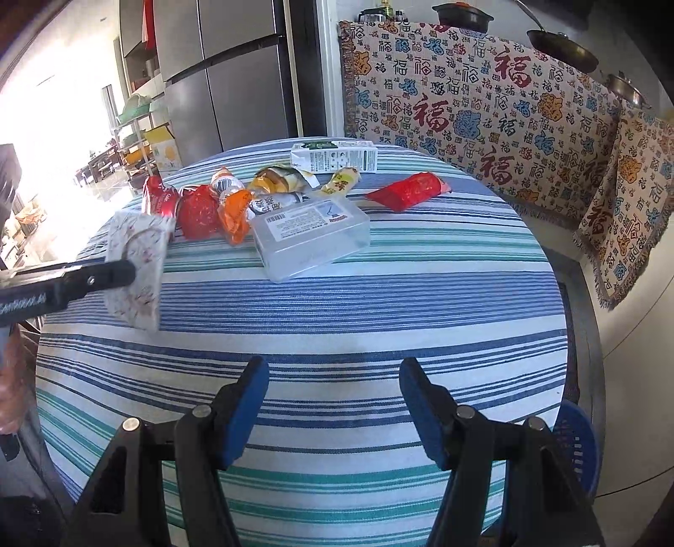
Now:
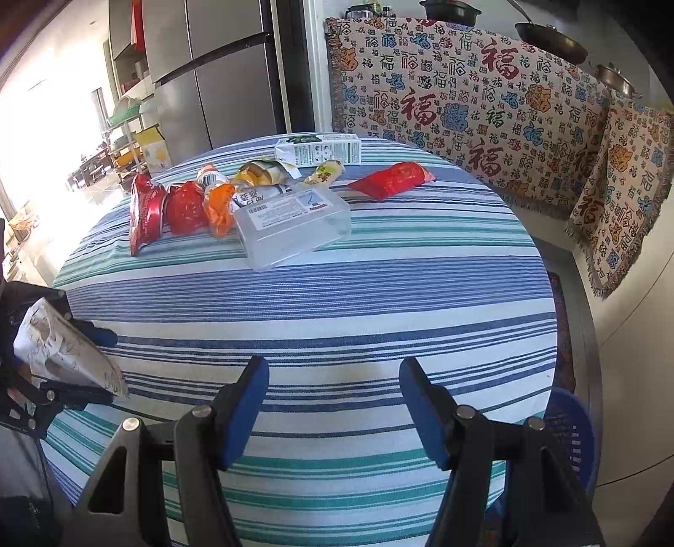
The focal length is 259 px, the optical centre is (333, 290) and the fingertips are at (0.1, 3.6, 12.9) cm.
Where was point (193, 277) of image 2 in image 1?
[207, 285]
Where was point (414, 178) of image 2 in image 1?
[431, 189]
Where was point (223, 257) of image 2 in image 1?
[238, 265]
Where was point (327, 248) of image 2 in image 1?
[346, 260]
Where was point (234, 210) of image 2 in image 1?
[250, 217]
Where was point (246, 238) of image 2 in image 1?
[264, 249]
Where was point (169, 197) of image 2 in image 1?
[182, 201]
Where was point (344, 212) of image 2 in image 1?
[364, 224]
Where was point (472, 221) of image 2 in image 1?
[488, 235]
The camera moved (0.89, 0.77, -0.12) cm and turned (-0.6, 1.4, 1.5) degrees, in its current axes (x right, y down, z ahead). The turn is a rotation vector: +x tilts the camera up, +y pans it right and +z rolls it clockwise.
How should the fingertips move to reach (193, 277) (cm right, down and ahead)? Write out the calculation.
Match in image 1: (207, 285)
Lens distortion: too large to triangulate
Depth by eye ≈ 19.4 cm
Right of the camera ≈ -11.7 cm
Down from the camera ≈ -1.1 cm
From the fingertips = (right, down, depth) − fingertips = (-11.7, -1.1, 19.4) − (0.1, 3.6, 12.9) = (-11.8, -4.7, 6.5) cm
Would closing now pinch that exact spot? no
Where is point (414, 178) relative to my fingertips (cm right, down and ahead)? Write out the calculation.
Match in image 1: (431, 189)
Lens distortion: too large to triangulate
Depth by eye ≈ 26.0 cm
Right of the camera ≈ 9.1 cm
Down from the camera ≈ -12.5 cm
From the fingertips = (right, down, depth) − fingertips = (9.1, -12.5, 26.0) − (0.1, 3.6, 12.9) = (9.0, -16.1, 13.1) cm
Would closing now pinch that exact spot? no
